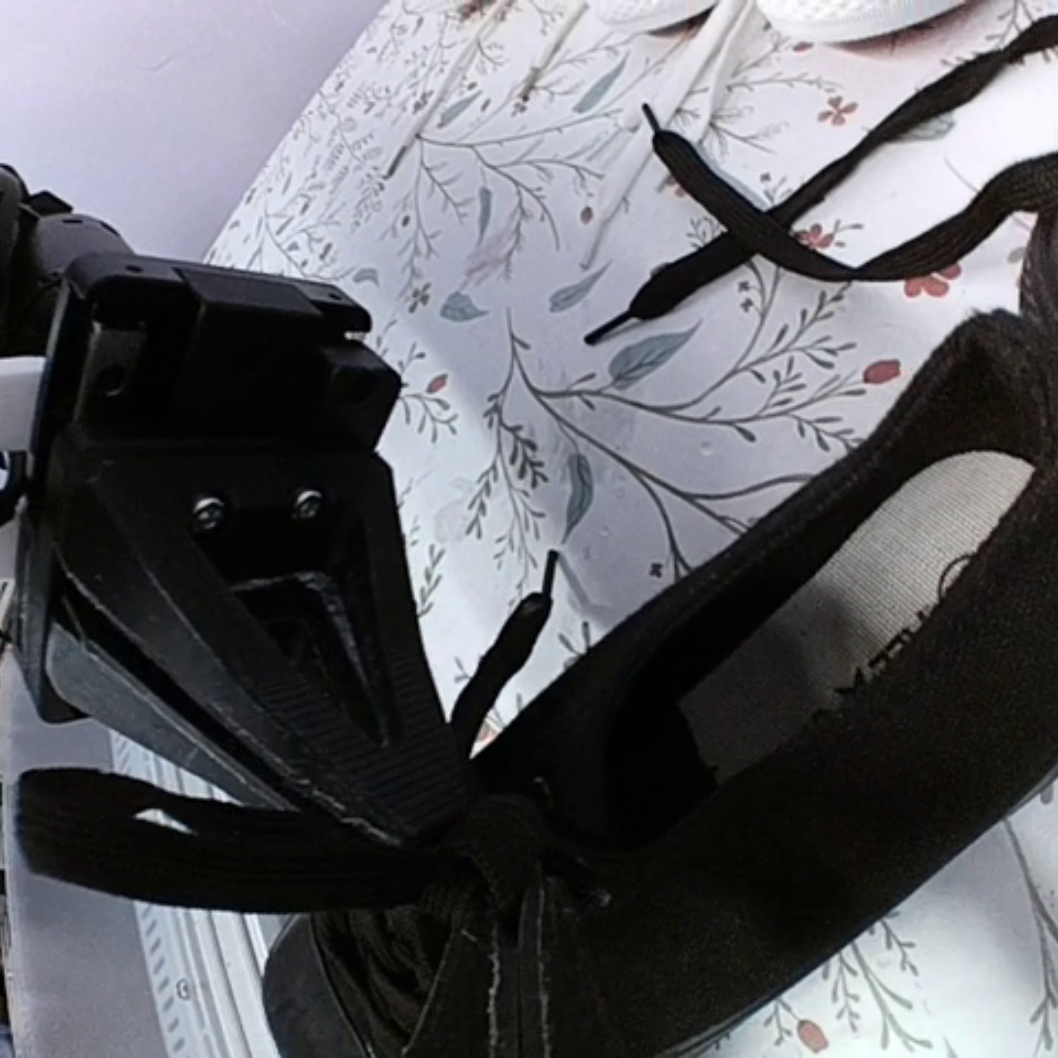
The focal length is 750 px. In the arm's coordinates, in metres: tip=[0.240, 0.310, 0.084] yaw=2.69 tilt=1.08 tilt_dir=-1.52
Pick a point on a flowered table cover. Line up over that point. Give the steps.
Flowered table cover: at (627, 452)
Spot straight below the gripper: (599, 899)
Gap right in the picture ≈ -0.024 m, after correcting for the viewing angle (in raw pixels, the point is right of the landing spot)
Gap up in the picture ≈ 0.114 m
Picture right, in the arm's axes = (cos(yaw), sin(yaw)) = (cos(2.69), sin(2.69)) = (-0.900, 0.436)
Picture up, in the arm's axes = (-sin(yaw), cos(yaw)) = (-0.436, -0.900)
Move = gap right × picture right + gap up × picture up = -0.024 × (-0.900, 0.436) + 0.114 × (-0.436, -0.900) = (-0.028, -0.113) m
Goal = tip + move = (0.240, 0.310) + (-0.028, -0.113) = (0.212, 0.197) m
Length of the move = √((-0.028)² + (-0.113)²) = 0.116 m
Lined up already (within 0.02 m)? 0.116 ≥ 0.02, so no
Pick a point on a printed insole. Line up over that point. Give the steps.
Printed insole: at (871, 596)
Spot straight below the gripper: (599, 899)
Gap right in the picture ≈ 0.039 m
Gap up in the picture ≈ 0.049 m
Picture right, in the arm's axes = (cos(yaw), sin(yaw)) = (cos(2.69), sin(2.69)) = (-0.900, 0.436)
Picture up, in the arm's axes = (-sin(yaw), cos(yaw)) = (-0.436, -0.900)
Move = gap right × picture right + gap up × picture up = 0.039 × (-0.900, 0.436) + 0.049 × (-0.436, -0.900) = (-0.056, -0.027) m
Goal = tip + move = (0.240, 0.310) + (-0.056, -0.027) = (0.184, 0.283) m
Length of the move = √((-0.056)² + (-0.027)²) = 0.062 m
Lined up already (within 0.02 m)? 0.062 ≥ 0.02, so no
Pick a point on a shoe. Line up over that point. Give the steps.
Shoe: at (935, 560)
Spot straight below the gripper: (599, 899)
Gap right in the picture ≈ 0.053 m
Gap up in the picture ≈ 0.052 m
Picture right, in the arm's axes = (cos(yaw), sin(yaw)) = (cos(2.69), sin(2.69)) = (-0.900, 0.436)
Picture up, in the arm's axes = (-sin(yaw), cos(yaw)) = (-0.436, -0.900)
Move = gap right × picture right + gap up × picture up = 0.053 × (-0.900, 0.436) + 0.052 × (-0.436, -0.900) = (-0.070, -0.024) m
Goal = tip + move = (0.240, 0.310) + (-0.070, -0.024) = (0.170, 0.286) m
Length of the move = √((-0.070)² + (-0.024)²) = 0.074 m
Lined up already (within 0.02 m)? 0.074 ≥ 0.02, so no
